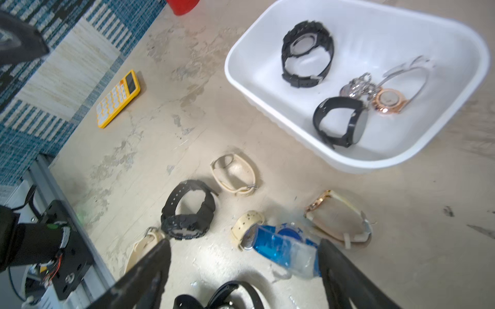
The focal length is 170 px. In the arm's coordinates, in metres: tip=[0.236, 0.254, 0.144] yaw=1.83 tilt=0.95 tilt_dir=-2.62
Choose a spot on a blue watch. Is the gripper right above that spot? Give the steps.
Blue watch: pixel (284, 243)
Spot straight below the gripper: (269, 248)
Offset right in the image ≈ 0.012 m
Offset up in the image ≈ 0.003 m
Image right, in the arm's axes = (cos(yaw), sin(yaw)) = (cos(1.83), sin(1.83)) = (-0.256, 0.967)
Image up, in the arm's axes = (-sin(yaw), cos(yaw)) = (-0.967, -0.256)
Move = offset right · image right + offset up · image up = 0.012 · (-0.256, 0.967) + 0.003 · (-0.967, -0.256) = (-0.006, 0.011) m
New position = tip + move = (0.236, 0.254) + (-0.006, 0.011) = (0.230, 0.265) m
Distance to move = √((-0.006)² + 0.011²) = 0.013 m
Lined up (within 0.02 m)? 0.013 < 0.02, so yes
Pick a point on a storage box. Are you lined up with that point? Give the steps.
Storage box: pixel (388, 160)
Spot straight below the gripper: (269, 248)
Offset right in the image ≈ 0.102 m
Offset up in the image ≈ 0.061 m
Image right, in the arm's axes = (cos(yaw), sin(yaw)) = (cos(1.83), sin(1.83)) = (-0.256, 0.967)
Image up, in the arm's axes = (-sin(yaw), cos(yaw)) = (-0.967, -0.256)
Move = offset right · image right + offset up · image up = 0.102 · (-0.256, 0.967) + 0.061 · (-0.967, -0.256) = (-0.085, 0.083) m
New position = tip + move = (0.236, 0.254) + (-0.085, 0.083) = (0.151, 0.337) m
Distance to move = √((-0.085)² + 0.083²) = 0.119 m
Lined up (within 0.02 m)? 0.119 ≥ 0.02, so no
